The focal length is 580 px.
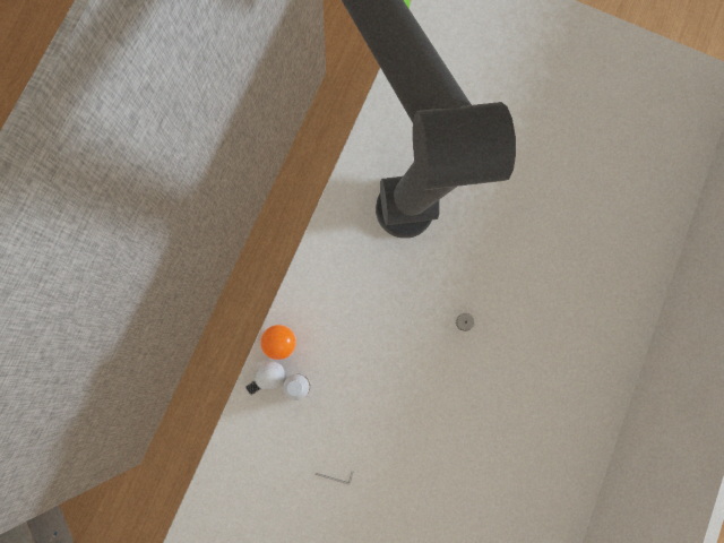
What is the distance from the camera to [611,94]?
4.719 feet

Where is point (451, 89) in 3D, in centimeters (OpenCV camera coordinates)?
(12.0, -24.1, 77.4)

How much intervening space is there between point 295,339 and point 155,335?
63.7 centimetres

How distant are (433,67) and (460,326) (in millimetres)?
670

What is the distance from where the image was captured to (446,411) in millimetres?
1301

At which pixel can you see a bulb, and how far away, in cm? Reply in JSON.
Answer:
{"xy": [267, 377], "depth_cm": 124.0}

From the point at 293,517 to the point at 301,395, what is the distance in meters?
0.28

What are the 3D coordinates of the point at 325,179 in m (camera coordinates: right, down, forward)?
(-0.149, -0.373, 2.359)

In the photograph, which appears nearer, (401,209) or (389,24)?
(389,24)

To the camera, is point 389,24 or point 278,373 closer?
point 389,24

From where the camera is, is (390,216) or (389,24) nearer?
(389,24)

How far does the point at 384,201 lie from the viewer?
4.163ft

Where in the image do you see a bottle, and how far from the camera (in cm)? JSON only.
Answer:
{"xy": [296, 387], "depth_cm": 118.1}

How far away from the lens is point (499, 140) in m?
0.73

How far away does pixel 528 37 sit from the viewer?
1453 millimetres

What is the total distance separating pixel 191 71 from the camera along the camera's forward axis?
1228mm

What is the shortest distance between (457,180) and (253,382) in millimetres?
713

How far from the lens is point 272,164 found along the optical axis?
219.8cm

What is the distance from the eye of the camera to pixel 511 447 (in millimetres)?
1294
